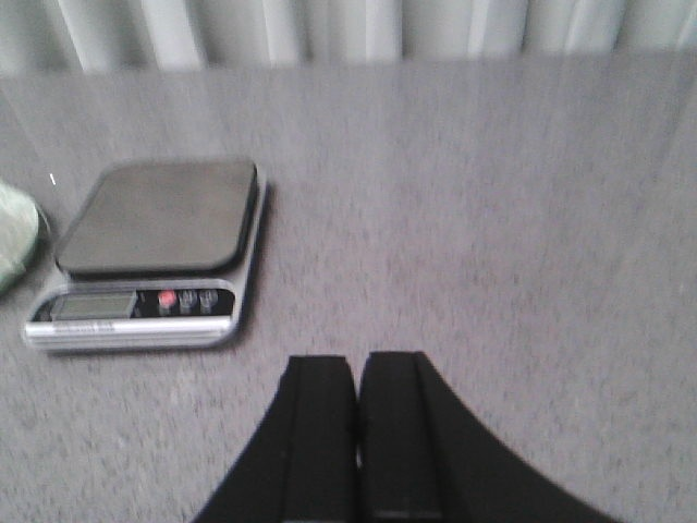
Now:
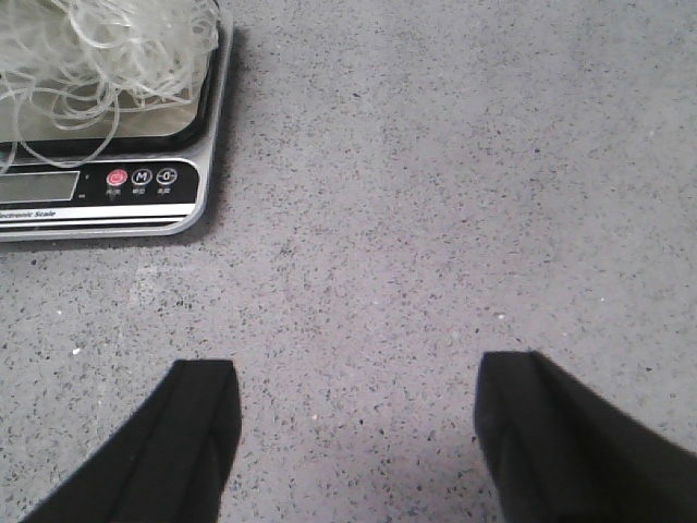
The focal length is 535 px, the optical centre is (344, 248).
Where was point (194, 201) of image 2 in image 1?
[230, 317]
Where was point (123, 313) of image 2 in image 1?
[164, 411]
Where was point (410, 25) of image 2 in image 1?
[409, 180]
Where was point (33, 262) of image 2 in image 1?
[89, 368]
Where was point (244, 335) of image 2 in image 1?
hidden
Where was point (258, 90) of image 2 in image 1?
[285, 230]
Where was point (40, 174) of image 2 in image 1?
[104, 293]
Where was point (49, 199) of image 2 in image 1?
[110, 313]
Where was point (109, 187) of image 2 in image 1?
[160, 304]
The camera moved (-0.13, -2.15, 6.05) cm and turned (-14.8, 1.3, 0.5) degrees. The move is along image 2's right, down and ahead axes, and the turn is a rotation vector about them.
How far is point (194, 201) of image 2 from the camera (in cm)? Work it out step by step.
In image 1: (230, 317)
Lens distortion: small
With the camera's turn undone = (230, 317) rotated by (14.8, -1.3, -0.5) degrees = (217, 179)
Disparity in x = 217 - 194 = 23 px
Pixels from centre = 217 - 344 = -127 px
Depth = (focal length × move right - pixels from centre × move ahead) / disparity = (535 × (-0.13) - (-127) × 6.05) / 23 = (-69.55 - (-768.35)) / 23 = 698.8 / 23 = 30.4 cm
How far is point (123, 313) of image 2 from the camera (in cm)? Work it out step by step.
In image 1: (164, 411)
Lens distortion: small
With the camera's turn undone = (164, 411) rotated by (14.8, -1.3, -0.5) degrees = (159, 270)
Disparity in y = 270 - 313 = -43 px
Pixels from centre = 270 - 248 = 22 px
Depth = (focal length × move down - pixels from centre × move ahead) / disparity = (535 × (-2.15) - 22 × 6.05) / (-43) = (-1150.25 - 133.1) / (-43) = -1283.35 / (-43) = 29.8 cm
